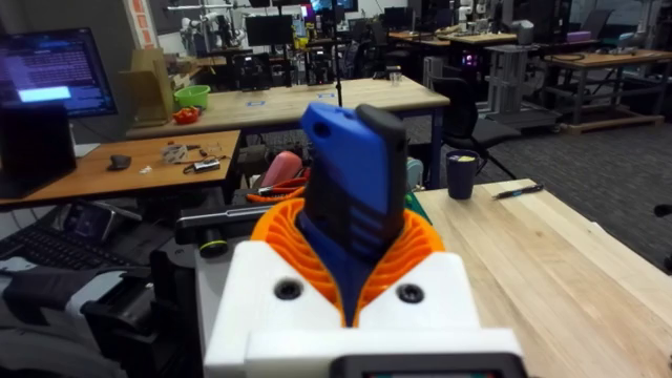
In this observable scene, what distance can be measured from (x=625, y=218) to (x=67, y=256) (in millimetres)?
2579

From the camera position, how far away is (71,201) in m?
1.370

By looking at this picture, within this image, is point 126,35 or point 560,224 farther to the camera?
point 126,35

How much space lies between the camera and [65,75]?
166.1 cm

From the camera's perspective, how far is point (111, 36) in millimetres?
2581

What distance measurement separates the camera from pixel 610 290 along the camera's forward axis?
0.601 meters

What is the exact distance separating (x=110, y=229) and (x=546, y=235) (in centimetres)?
90.1

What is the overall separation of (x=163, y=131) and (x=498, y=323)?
6.792 feet

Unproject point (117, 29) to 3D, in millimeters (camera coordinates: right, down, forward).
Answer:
(-1504, -1036, 2580)

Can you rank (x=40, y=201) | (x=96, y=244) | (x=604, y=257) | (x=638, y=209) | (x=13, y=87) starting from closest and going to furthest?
1. (x=604, y=257)
2. (x=96, y=244)
3. (x=40, y=201)
4. (x=13, y=87)
5. (x=638, y=209)

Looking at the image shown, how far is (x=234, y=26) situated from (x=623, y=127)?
175.22 inches

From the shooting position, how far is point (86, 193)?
1374 millimetres

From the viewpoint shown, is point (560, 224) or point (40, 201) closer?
point (560, 224)

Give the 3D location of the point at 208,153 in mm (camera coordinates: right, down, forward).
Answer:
(-585, -132, 1700)

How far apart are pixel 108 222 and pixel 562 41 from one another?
4523 millimetres

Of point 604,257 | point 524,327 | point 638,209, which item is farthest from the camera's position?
point 638,209

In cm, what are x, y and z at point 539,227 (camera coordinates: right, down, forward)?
(39.9, 8.8, 77.1)

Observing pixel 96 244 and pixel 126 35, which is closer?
pixel 96 244

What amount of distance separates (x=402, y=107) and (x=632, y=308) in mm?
1649

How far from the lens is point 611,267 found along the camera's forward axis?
2.129ft

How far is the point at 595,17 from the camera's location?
4205mm

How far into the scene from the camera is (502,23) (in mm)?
4365

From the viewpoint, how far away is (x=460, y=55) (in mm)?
4328
